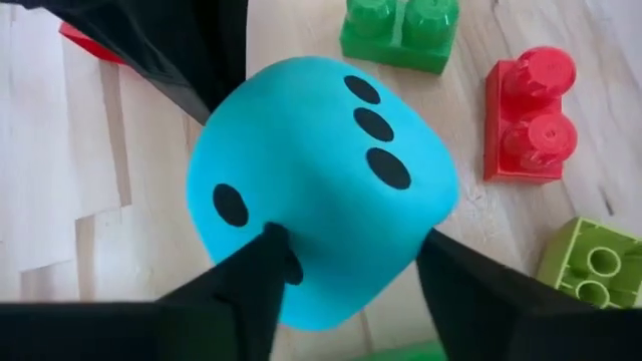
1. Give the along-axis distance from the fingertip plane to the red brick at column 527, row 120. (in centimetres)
5.4 centimetres.
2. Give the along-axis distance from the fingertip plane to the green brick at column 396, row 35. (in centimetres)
10.4 centimetres.
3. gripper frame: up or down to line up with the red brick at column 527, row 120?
Up.
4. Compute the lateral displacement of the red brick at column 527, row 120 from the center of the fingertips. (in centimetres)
Right 8.4 centimetres.
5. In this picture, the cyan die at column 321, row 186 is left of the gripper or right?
Left.
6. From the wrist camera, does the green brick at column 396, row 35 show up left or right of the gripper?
Right.
